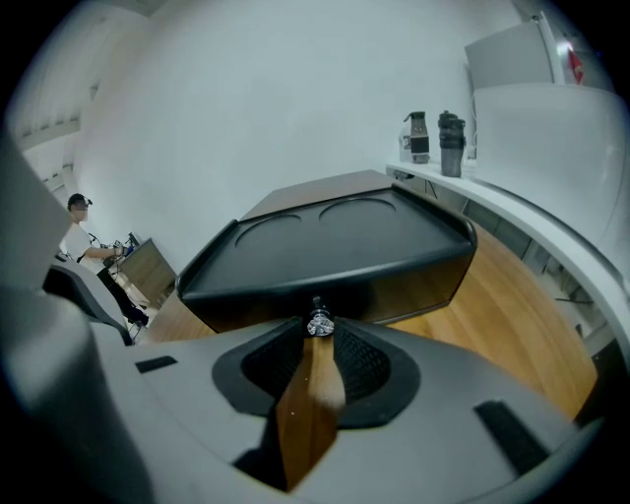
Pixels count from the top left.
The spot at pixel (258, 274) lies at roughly 10.4 centimeters from the camera.
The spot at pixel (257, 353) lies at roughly 6.3 centimeters from the camera.
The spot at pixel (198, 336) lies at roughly 14.6 centimeters from the camera.
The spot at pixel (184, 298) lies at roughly 9.9 centimeters from the camera.
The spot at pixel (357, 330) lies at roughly 8.6 centimeters from the camera.
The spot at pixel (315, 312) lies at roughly 10.9 centimeters from the camera.
